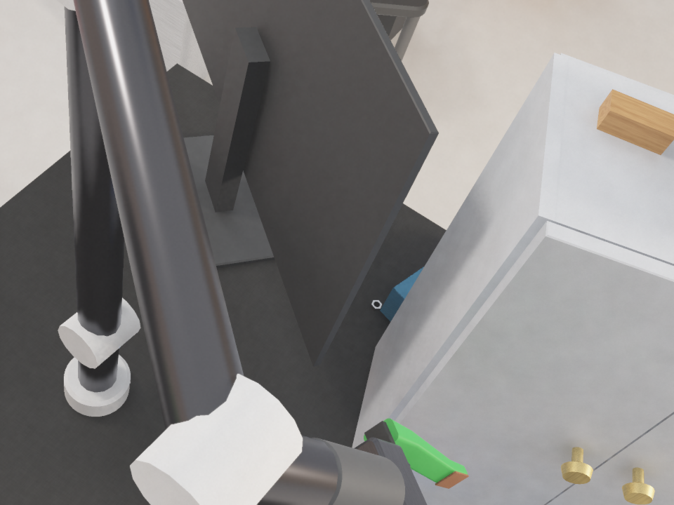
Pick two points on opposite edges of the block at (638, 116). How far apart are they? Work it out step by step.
Actual span ~ 3.2 cm
Endpoints: (628, 142), (645, 102)
Span in pixels = sqrt((645 - 628)**2 + (142 - 102)**2) = 43 px
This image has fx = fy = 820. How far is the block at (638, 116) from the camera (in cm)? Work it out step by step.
Distance = focal length * actual span / span in pixels = 820 * 3.2 / 43 = 61.0 cm
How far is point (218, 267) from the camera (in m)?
1.060
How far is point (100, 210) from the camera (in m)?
0.640
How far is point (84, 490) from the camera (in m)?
0.862
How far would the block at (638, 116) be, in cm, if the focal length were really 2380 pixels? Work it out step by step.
Distance = focal length * actual span / span in pixels = 2380 * 3.2 / 43 = 177.1 cm
